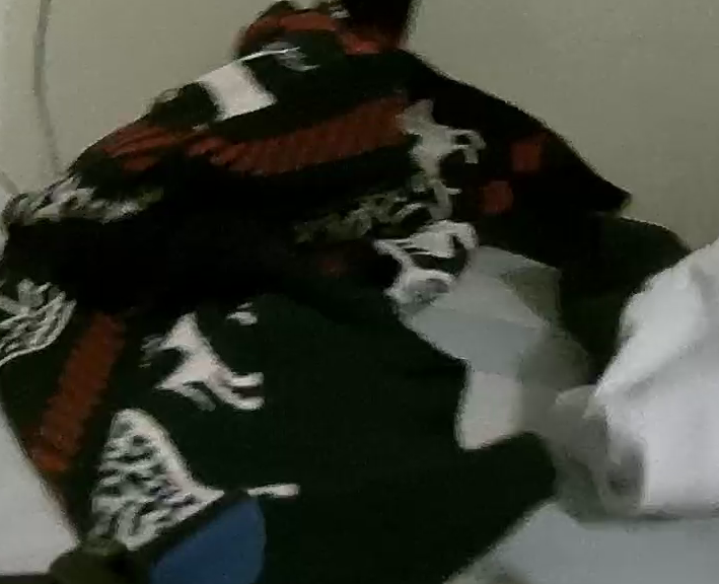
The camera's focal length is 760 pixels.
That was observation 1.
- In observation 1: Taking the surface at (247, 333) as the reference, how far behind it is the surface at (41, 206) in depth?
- It's 6.1 cm deeper.
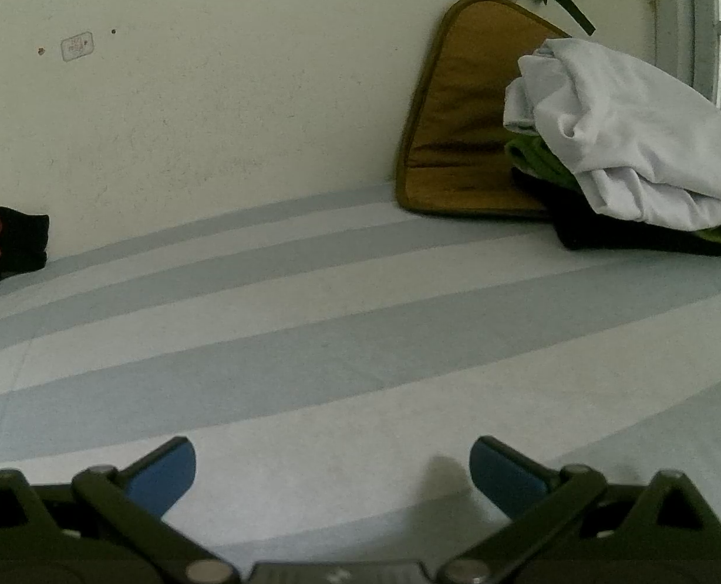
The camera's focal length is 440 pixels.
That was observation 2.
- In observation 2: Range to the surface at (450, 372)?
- 20.6 cm from the camera.
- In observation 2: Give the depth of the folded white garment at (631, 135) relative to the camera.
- About 25.4 cm from the camera.
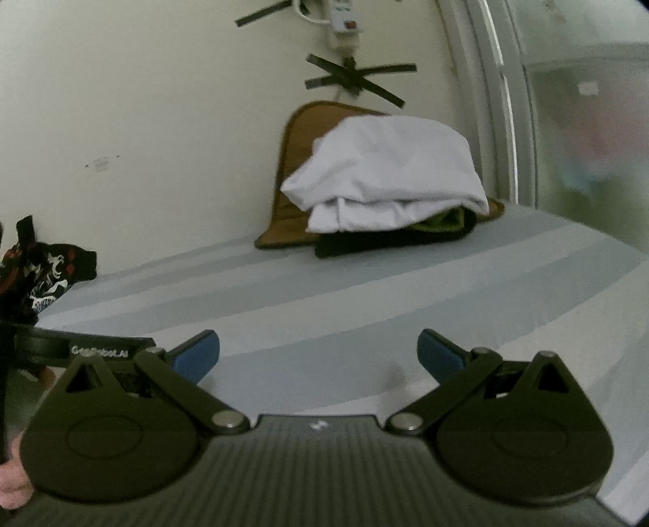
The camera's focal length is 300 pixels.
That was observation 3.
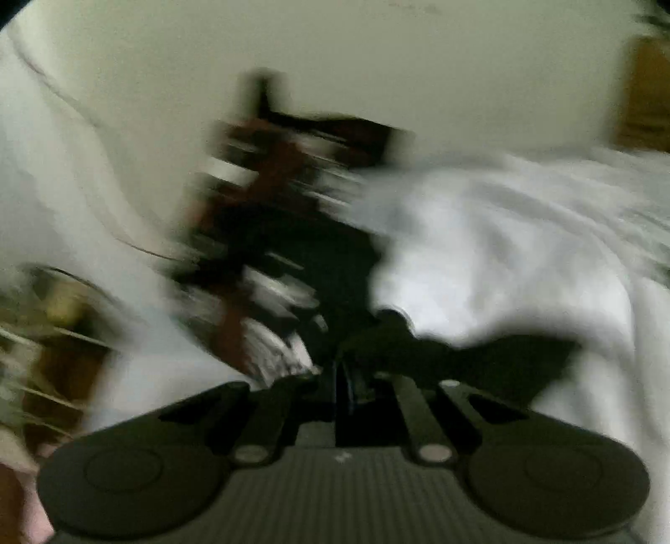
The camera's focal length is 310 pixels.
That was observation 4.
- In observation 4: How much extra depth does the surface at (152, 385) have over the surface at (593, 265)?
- About 4.5 cm further away.
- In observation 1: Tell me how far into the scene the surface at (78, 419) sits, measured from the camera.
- Somewhere near 24.4 cm.
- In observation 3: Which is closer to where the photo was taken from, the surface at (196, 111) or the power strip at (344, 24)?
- I'd say the power strip at (344, 24).
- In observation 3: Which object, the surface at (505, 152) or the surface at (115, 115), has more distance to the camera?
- I think the surface at (505, 152).
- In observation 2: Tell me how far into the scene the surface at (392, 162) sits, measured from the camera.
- 47.5 cm from the camera.
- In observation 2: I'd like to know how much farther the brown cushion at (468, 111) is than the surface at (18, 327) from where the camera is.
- It's 15.7 cm deeper.
